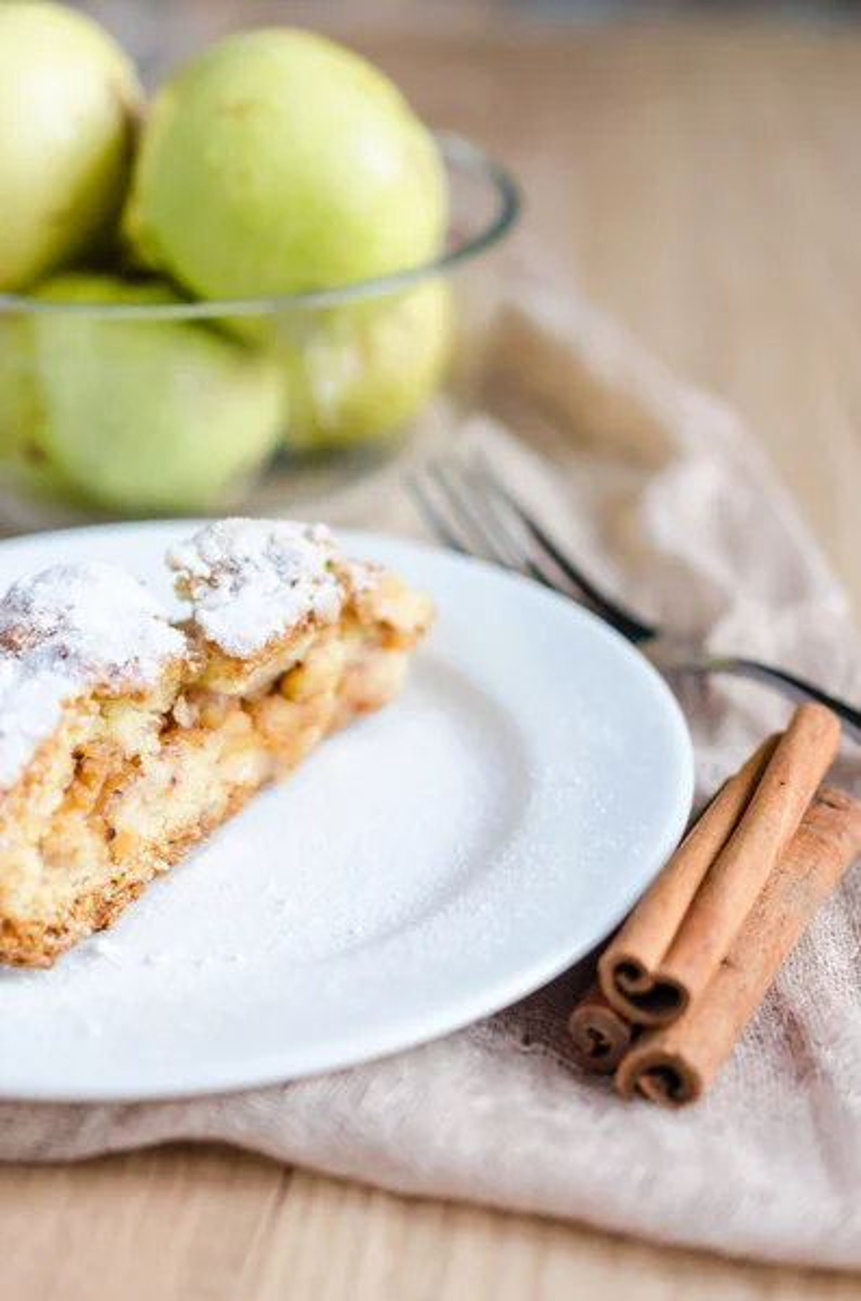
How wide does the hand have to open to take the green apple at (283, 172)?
0.071m
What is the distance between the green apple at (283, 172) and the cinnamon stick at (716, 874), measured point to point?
0.214m
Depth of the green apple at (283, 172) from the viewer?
0.560m
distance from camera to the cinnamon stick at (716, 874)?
0.431m
